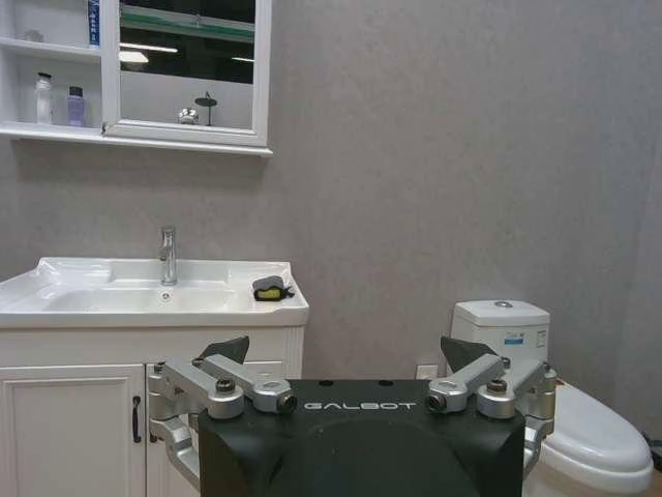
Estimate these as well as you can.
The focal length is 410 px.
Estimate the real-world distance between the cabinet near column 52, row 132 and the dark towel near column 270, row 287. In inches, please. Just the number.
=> 30.3
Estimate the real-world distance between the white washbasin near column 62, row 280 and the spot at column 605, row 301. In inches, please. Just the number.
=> 84.0
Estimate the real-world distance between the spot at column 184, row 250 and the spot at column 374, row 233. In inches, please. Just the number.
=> 26.8
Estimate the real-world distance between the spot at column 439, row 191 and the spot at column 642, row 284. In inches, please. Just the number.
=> 41.3
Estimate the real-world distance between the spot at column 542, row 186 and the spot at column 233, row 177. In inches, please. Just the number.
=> 47.9
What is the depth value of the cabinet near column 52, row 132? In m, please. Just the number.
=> 1.143
